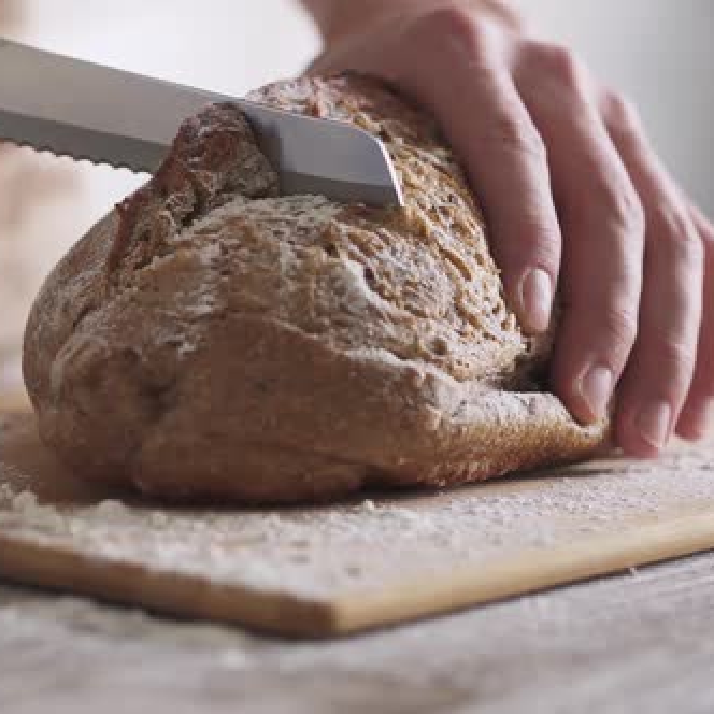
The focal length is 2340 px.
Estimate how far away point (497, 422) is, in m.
0.601
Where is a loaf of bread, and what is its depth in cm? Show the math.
Pixel: (291, 330)
Edges: (29, 321), (545, 338)
Size in the image = √((545 − 29)² + (338 − 321)²) = 516 px
Physical size ≈ 12.9 cm
Depth = focal length × physical size / size in the image = 2340 × 12.9 / 516 = 58.5 cm
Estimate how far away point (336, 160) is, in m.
0.607
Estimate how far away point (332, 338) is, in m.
0.573
